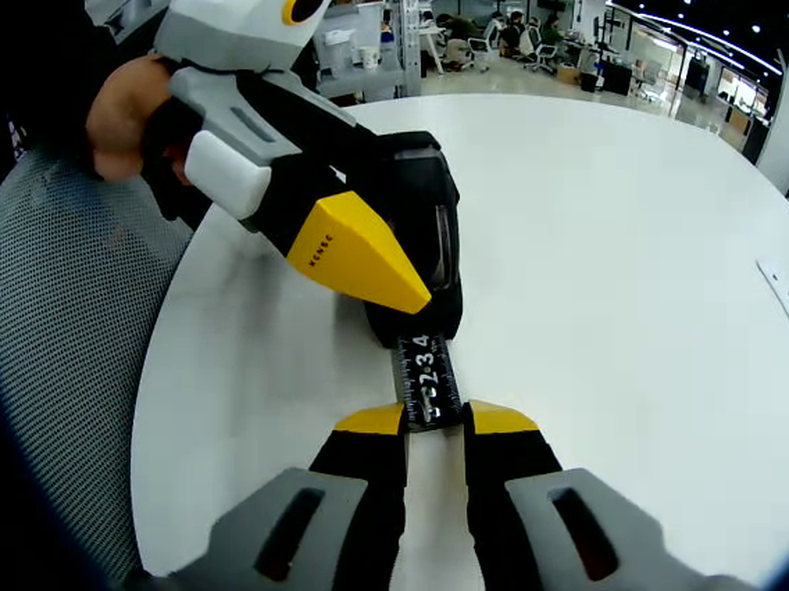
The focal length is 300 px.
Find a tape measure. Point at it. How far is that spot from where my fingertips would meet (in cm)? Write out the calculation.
Where the fingertips would meet: at (434, 400), depth ≈ 12.5 cm
Tape measure: at (422, 368), depth ≈ 12.5 cm
Ahead = object depth - fingertip depth = 12.5 - 12.5 = 0.0 cm
Right of the fingertips ≈ -0.5 cm
Down from the fingertips ≈ -1.6 cm
Straight-line distance = sqrt(ahead^2 + right^2 + down^2) = sqrt(0.0^2 + (-0.5)^2 + (-1.6)^2) = 1.7 cm
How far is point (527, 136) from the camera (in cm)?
31.0
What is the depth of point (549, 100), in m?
0.428
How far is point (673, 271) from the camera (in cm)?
16.8
